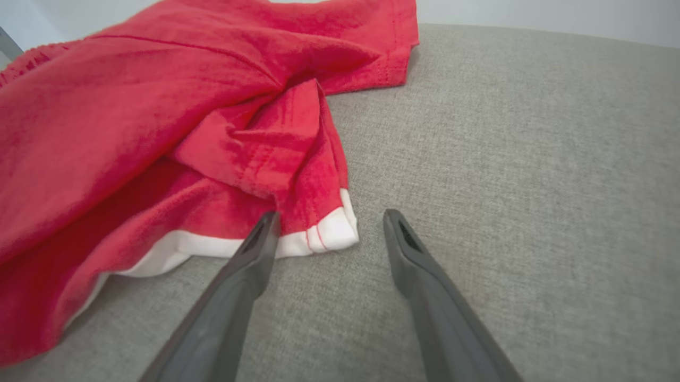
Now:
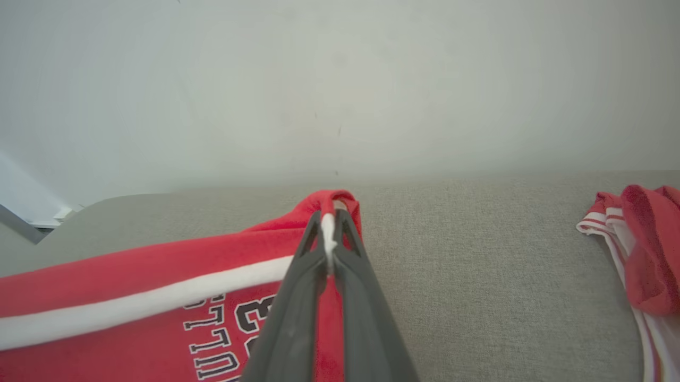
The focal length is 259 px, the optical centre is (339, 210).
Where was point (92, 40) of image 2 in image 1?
out of view
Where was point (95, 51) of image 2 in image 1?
out of view
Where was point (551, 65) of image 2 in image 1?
out of view
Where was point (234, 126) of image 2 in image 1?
out of view
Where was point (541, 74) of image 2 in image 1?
out of view
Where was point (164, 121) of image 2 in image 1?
out of view
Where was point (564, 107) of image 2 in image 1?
out of view
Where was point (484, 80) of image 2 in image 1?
out of view
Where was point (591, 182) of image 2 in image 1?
out of view
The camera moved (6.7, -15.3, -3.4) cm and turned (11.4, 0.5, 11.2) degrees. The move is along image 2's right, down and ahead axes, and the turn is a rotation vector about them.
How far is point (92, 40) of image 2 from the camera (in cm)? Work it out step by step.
Same point in image 1: out of view, so can't triangulate
Depth ≈ 43.4 cm
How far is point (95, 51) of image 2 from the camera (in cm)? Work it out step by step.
Same point in image 1: out of view, so can't triangulate
Depth ≈ 44.7 cm
